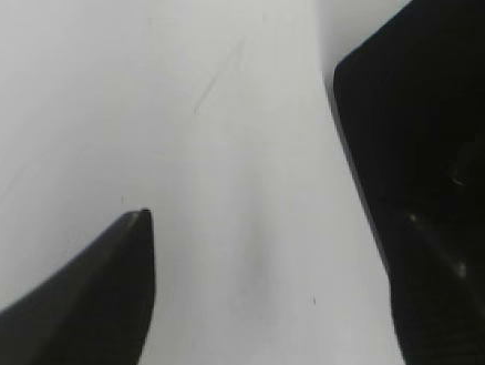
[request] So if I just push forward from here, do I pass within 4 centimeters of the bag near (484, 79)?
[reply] No
